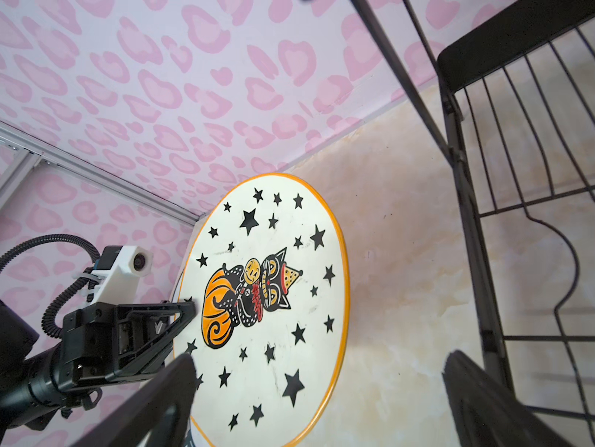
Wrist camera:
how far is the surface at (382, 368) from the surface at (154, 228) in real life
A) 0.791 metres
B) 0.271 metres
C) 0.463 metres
A

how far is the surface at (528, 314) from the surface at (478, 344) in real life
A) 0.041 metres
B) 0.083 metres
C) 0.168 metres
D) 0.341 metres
A

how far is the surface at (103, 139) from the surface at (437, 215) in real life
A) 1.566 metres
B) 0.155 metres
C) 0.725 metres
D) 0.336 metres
C

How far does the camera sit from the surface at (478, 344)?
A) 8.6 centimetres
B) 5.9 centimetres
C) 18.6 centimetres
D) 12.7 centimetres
C

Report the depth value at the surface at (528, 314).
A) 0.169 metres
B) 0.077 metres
A

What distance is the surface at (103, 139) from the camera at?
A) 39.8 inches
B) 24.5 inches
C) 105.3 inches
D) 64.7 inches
B

